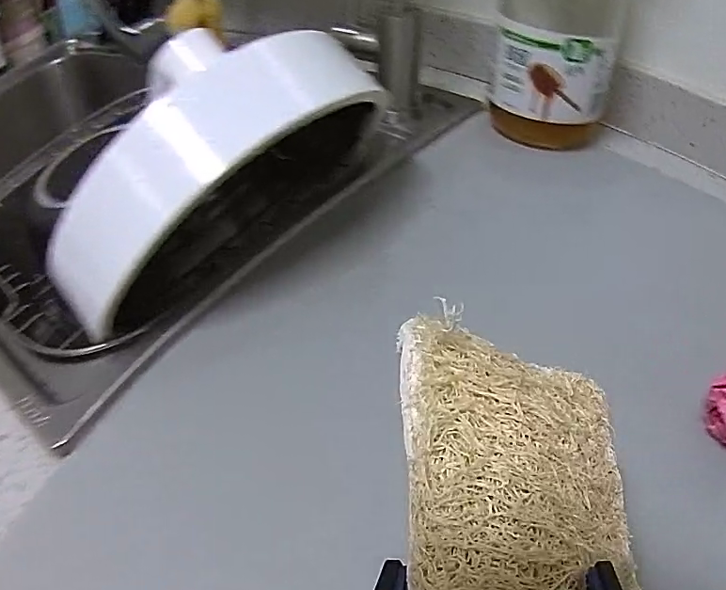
pixel (435, 390)-to-pixel (226, 565) depth gap (cm)	8
closest to lens, pixel (578, 134) or pixel (655, 422)	pixel (655, 422)
real distance pixel (578, 134) to pixel (653, 55) (cm)	10
nearest to cam (pixel (204, 57)|pixel (284, 178))	pixel (204, 57)
pixel (653, 55) camera distance (cm)	39
